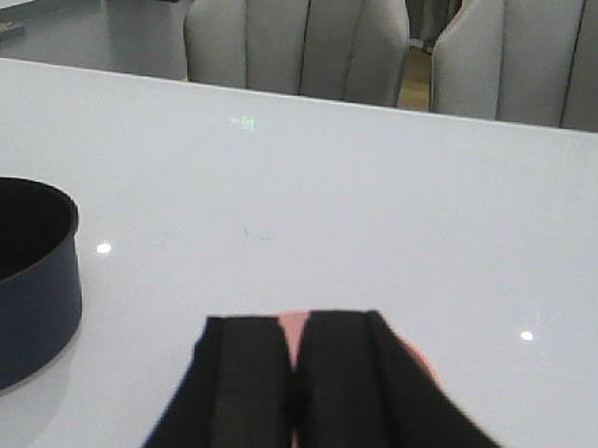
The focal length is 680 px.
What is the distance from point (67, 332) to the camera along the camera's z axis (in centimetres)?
48.6

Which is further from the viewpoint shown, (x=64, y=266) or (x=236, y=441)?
(x=64, y=266)

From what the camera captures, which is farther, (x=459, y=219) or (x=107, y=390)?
(x=459, y=219)

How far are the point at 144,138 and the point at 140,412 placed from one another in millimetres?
469

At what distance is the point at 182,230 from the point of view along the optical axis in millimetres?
642

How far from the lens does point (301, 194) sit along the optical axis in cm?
71.4

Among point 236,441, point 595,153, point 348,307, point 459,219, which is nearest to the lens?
point 236,441

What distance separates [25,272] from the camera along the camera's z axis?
0.418m

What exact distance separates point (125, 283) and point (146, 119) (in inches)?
15.11

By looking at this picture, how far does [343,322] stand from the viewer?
0.377 feet

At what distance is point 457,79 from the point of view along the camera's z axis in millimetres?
1252

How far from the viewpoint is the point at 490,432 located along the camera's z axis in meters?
0.437

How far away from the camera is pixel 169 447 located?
83 millimetres

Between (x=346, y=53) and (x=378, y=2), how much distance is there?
0.412ft

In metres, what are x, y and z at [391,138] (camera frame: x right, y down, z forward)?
(0.117, -0.108, 0.856)

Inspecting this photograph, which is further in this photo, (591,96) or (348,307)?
(591,96)

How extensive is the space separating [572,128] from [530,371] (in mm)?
926

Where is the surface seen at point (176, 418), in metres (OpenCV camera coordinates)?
(-0.016, 0.025, 0.089)

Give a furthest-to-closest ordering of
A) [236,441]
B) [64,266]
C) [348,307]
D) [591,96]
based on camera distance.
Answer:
[591,96] → [348,307] → [64,266] → [236,441]

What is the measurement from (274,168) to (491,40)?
685mm

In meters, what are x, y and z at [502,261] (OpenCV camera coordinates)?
(0.178, 0.032, 0.610)

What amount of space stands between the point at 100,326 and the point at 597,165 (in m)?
0.577

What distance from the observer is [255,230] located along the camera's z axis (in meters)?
0.646
